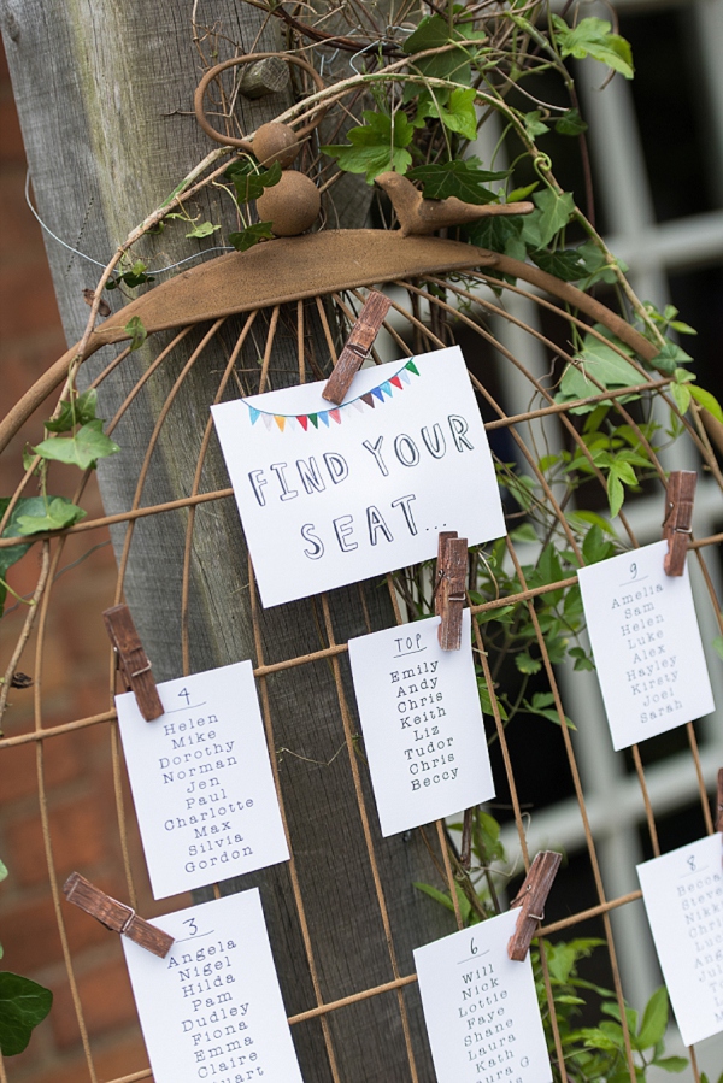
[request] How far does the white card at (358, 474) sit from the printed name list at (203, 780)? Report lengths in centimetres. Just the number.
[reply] 19.9
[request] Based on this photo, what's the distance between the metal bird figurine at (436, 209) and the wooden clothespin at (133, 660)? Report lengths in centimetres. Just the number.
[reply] 33.0
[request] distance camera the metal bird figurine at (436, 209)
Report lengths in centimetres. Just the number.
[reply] 91.3
